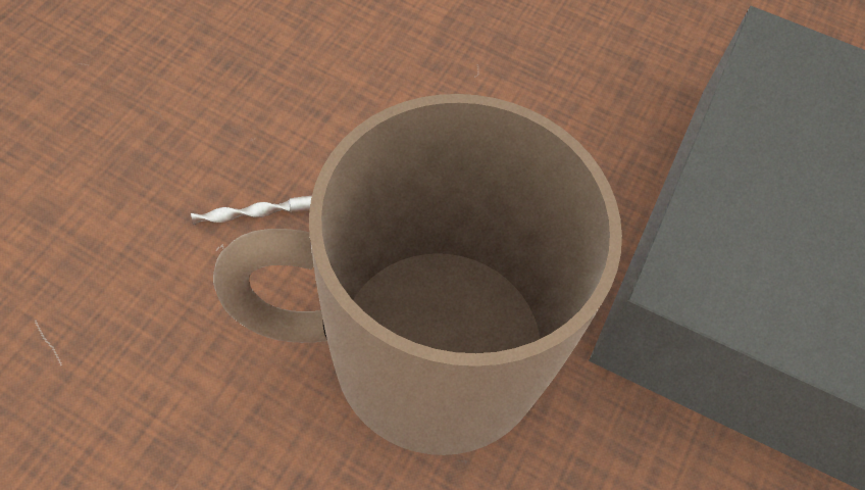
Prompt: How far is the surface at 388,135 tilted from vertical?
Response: 0°

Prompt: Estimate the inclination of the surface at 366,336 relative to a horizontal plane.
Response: 89°

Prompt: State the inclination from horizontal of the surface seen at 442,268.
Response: 0°

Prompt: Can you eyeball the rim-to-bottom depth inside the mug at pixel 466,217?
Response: 8.3 centimeters

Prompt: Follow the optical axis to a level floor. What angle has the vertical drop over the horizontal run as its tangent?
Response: 61°

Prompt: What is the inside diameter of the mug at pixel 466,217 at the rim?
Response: 7.3 centimeters

